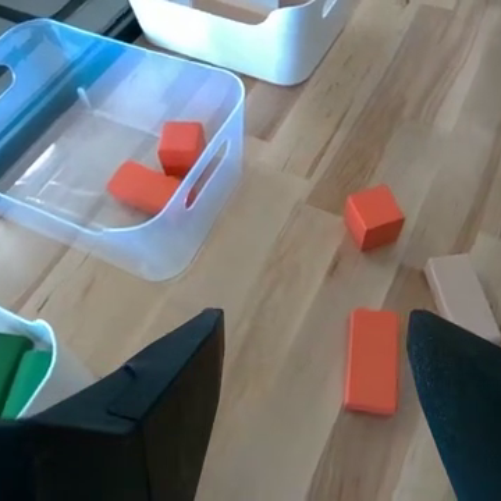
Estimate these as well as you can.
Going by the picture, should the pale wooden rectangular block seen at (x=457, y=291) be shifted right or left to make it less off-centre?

left

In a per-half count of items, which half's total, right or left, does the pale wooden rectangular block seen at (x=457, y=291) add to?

right

